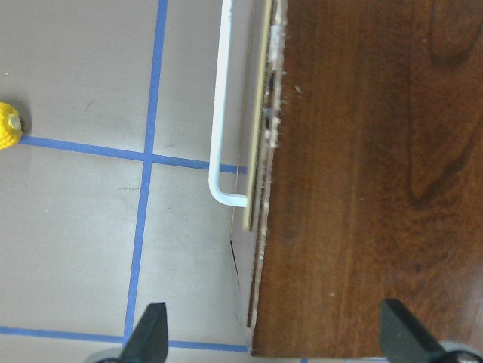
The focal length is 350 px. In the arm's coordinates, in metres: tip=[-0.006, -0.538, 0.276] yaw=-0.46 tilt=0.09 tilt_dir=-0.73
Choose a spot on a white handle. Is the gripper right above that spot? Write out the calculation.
White handle: at (219, 113)
Spot straight below the gripper: (254, 258)
Gap right in the picture ≈ -0.018 m
Gap up in the picture ≈ 0.096 m
Picture right, in the arm's axes = (cos(yaw), sin(yaw)) = (cos(-0.46), sin(-0.46)) = (0.896, -0.444)
Picture up, in the arm's axes = (-sin(yaw), cos(yaw)) = (0.444, 0.896)
Move = gap right · picture right + gap up · picture up = -0.018 · (0.896, -0.444) + 0.096 · (0.444, 0.896) = (0.026, 0.094) m
New position = tip + move = (-0.006, -0.538) + (0.026, 0.094) = (0.020, -0.444) m
Distance to move = √(0.026² + 0.094²) = 0.098 m
Lined up (within 0.02 m)? 0.098 ≥ 0.02, so no
